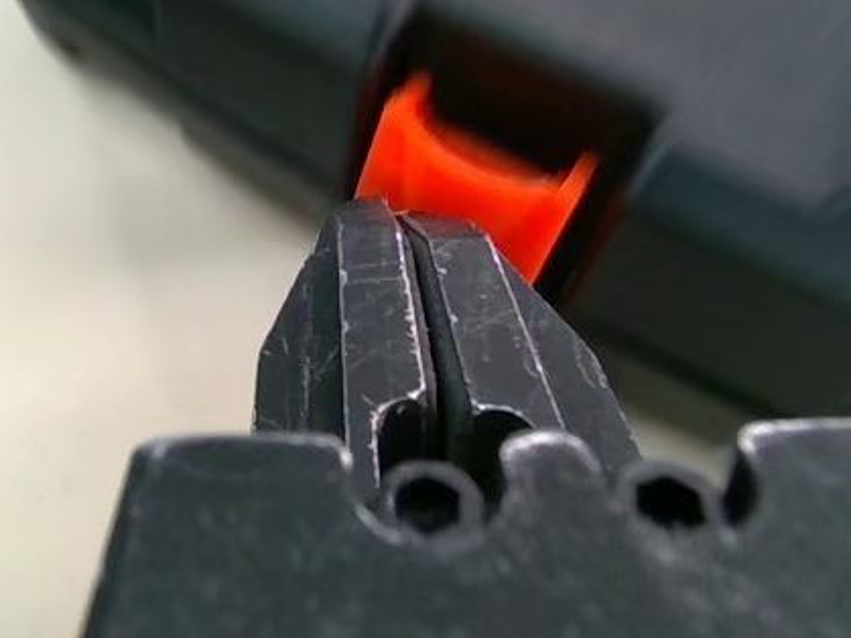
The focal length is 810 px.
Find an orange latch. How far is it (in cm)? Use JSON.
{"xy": [464, 165], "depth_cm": 10.2}
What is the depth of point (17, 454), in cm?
13.1
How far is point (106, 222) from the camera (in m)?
0.15
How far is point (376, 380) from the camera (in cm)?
6.2
